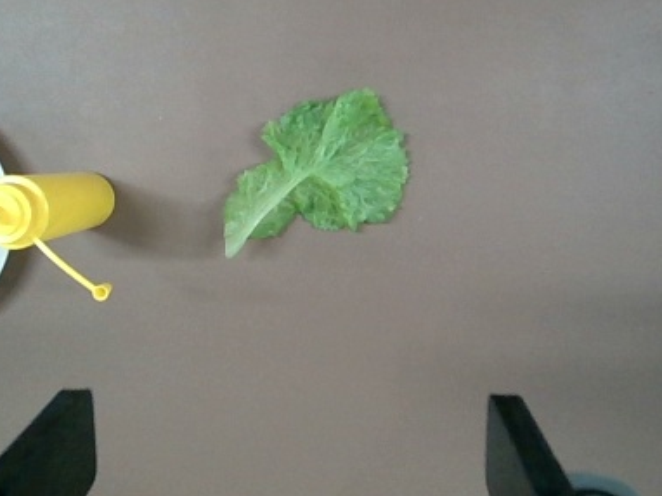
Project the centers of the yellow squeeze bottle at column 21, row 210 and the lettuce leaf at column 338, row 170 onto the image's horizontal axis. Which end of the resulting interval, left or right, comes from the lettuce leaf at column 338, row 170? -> Right
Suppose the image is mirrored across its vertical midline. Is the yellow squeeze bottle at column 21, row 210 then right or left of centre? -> Right
